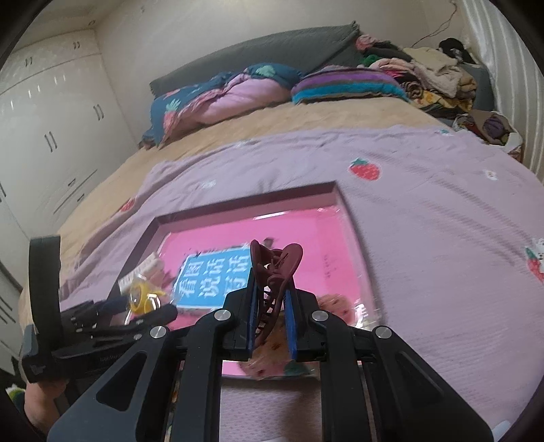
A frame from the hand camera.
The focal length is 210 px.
depth reading for the surface at 146,295:
198 millimetres
Euclidean the surface at 217,62–the surface at 146,295:
2101 millimetres
the surface at 217,62 distance from viewpoint:
1499 millimetres
the surface at 186,99/the surface at 333,168 farther from lens:
the surface at 186,99
distance from the surface at 186,99 to the surface at 217,61:
927 millimetres
measured depth of the surface at 217,61:
1498 millimetres
closer: the surface at 188,140 or the surface at 267,144:
the surface at 267,144
distance the surface at 188,140 to the surface at 267,144:
688 millimetres
